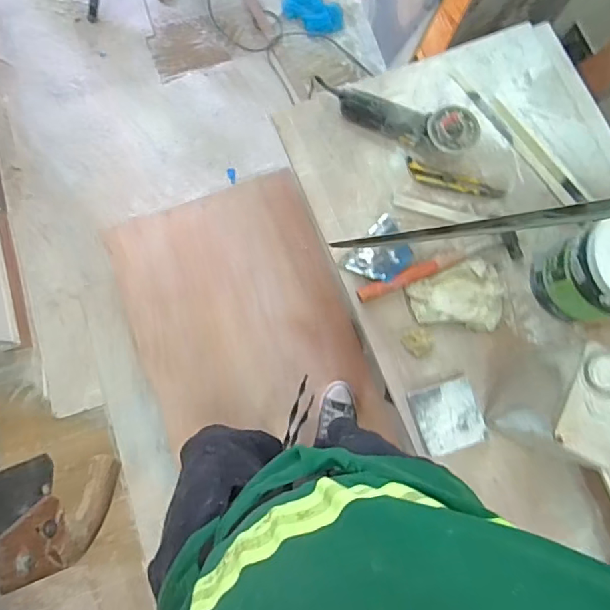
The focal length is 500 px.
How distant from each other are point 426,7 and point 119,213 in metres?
1.074

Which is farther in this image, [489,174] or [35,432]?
[35,432]

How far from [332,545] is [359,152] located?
80.8 centimetres

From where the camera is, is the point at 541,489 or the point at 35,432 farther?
the point at 35,432

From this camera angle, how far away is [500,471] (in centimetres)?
95.1

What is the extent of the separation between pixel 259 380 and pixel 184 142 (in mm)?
803

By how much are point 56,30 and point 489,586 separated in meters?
1.960

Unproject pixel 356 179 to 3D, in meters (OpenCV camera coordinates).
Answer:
(0.102, -0.258, 0.990)

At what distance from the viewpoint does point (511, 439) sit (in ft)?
3.089

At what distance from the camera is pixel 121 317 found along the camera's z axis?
150.3cm

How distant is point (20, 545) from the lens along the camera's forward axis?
44.8 cm

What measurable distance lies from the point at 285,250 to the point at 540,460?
2.838 feet

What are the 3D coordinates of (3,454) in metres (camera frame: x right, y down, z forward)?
(-0.850, 0.407, 1.449)

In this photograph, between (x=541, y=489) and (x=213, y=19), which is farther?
(x=213, y=19)

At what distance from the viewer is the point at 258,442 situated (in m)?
0.919

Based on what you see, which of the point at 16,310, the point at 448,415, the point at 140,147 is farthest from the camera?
the point at 140,147

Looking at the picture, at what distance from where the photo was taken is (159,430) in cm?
148.0

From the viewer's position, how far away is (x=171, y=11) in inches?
64.39

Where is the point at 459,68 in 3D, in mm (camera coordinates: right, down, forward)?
(328, -509, 1028)

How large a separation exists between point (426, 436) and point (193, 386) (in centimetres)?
75.8

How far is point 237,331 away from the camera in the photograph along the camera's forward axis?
1.470 m

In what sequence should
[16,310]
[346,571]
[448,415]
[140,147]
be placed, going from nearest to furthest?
[346,571]
[448,415]
[16,310]
[140,147]

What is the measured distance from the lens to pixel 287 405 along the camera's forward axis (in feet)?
4.861
